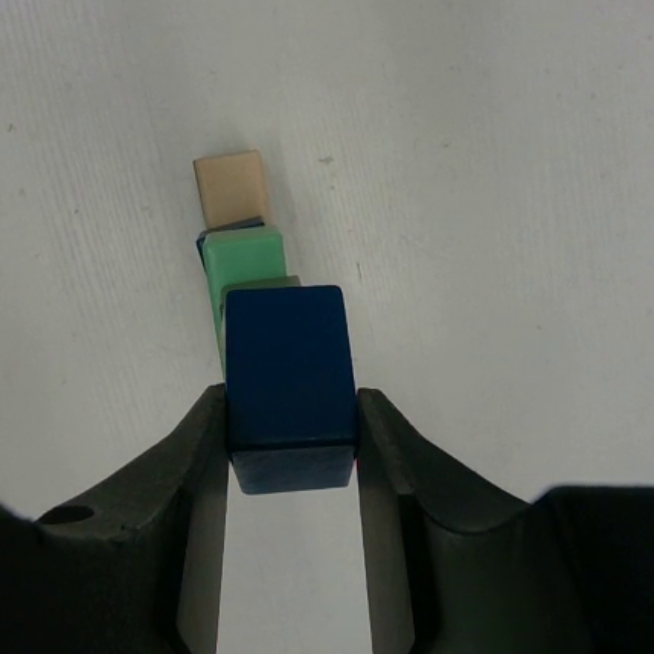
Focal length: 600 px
Assuming the blue block at pixel [290, 391] stays put, should the tan cube at pixel [234, 189] be carried down or up in the picture to reach it?
down
Which way does the green block at pixel [240, 256] have to go in the picture to reach the blue block at pixel [290, 391]? Up or down?
down
Is the blue block at pixel [290, 391] too big across to fit between gripper fingers set to 5 centimeters? (yes/no)
No
Would you say the blue block at pixel [290, 391] is closer to the viewer than the tan cube at pixel [234, 189], or farther from the viewer?
closer
Answer farther or closer: relative to the camera, which way must the blue block at pixel [290, 391] move to reach the green block at pixel [240, 256]?
farther
